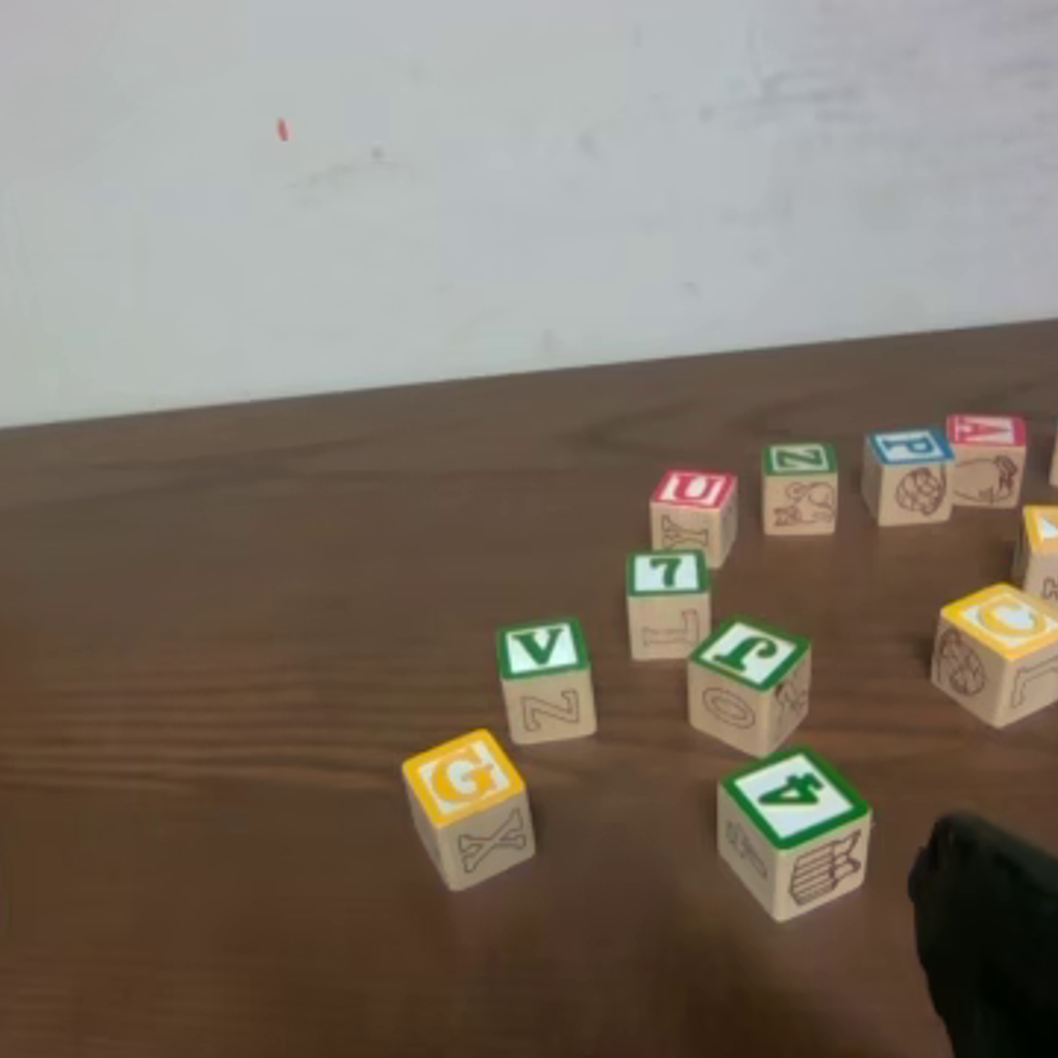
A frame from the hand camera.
**Question:** What width must the gripper clear to close on the green-lettered cube at 794,809? A rough figure will do.
**Answer:** Around 4 centimeters.

